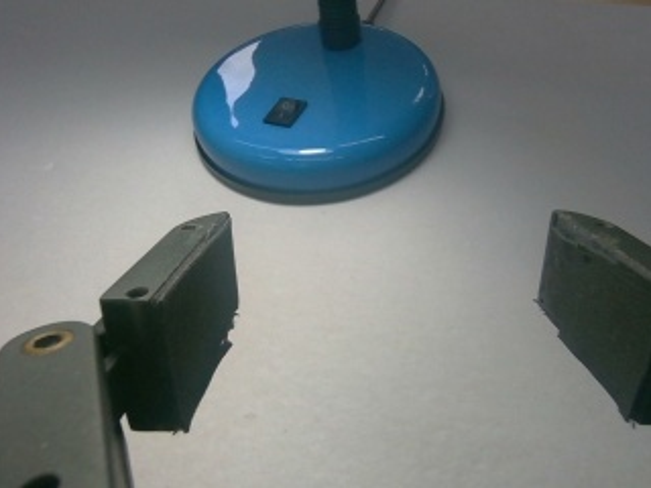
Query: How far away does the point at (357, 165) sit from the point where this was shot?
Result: approx. 210 mm
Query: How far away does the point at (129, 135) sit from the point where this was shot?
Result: approx. 274 mm
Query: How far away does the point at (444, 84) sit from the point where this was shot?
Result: approx. 268 mm
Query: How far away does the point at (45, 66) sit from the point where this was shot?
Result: approx. 336 mm
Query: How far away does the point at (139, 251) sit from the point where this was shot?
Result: approx. 217 mm
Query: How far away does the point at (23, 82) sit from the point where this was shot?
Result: approx. 326 mm
